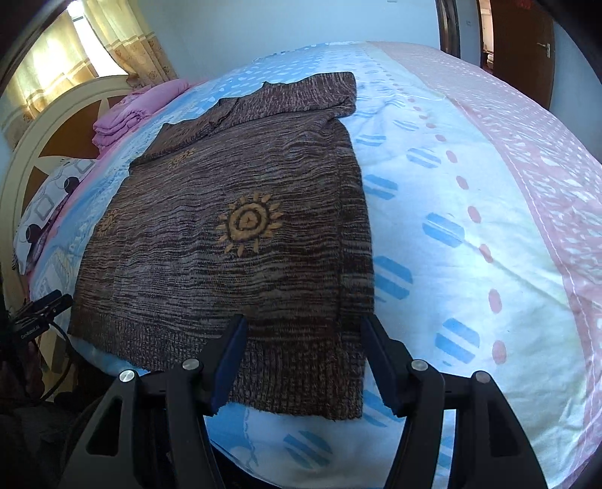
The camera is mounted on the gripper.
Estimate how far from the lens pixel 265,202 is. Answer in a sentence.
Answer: The camera is 0.175 m from pixel 265,202.
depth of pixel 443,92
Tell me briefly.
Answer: Close to 0.253 m.
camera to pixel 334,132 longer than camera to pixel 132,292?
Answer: yes
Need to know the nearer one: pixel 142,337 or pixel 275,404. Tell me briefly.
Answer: Going with pixel 275,404.
